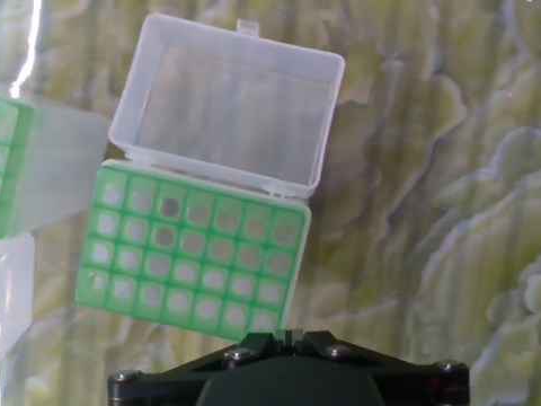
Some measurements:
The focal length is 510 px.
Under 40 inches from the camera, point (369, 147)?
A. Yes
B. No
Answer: A.
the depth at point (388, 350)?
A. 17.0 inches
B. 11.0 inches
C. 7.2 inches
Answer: A.
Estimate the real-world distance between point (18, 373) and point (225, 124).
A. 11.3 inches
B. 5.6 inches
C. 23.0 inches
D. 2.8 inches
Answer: A.
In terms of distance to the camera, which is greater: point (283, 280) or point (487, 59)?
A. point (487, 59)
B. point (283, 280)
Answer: A.
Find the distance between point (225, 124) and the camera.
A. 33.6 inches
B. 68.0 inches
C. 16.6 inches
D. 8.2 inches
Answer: C.
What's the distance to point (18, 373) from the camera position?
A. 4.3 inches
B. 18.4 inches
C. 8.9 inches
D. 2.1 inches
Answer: B.
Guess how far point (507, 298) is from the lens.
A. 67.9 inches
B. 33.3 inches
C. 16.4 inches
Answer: C.
